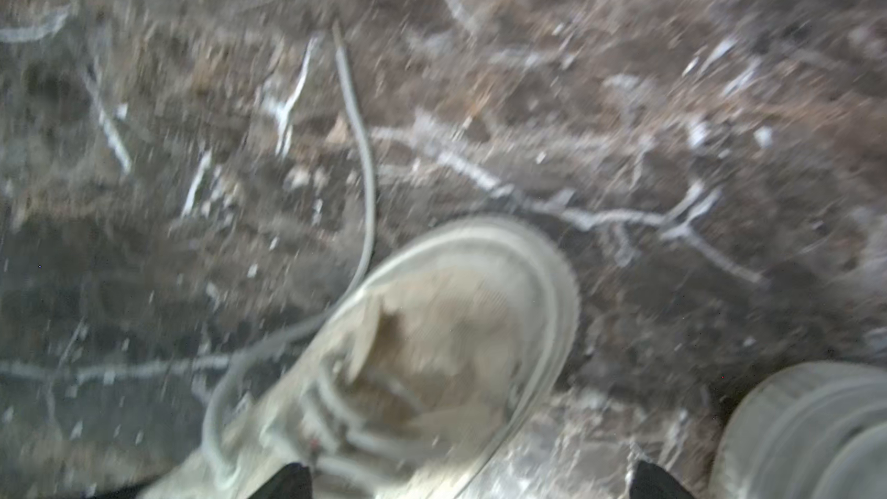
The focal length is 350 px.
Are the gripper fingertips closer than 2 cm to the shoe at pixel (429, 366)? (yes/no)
no

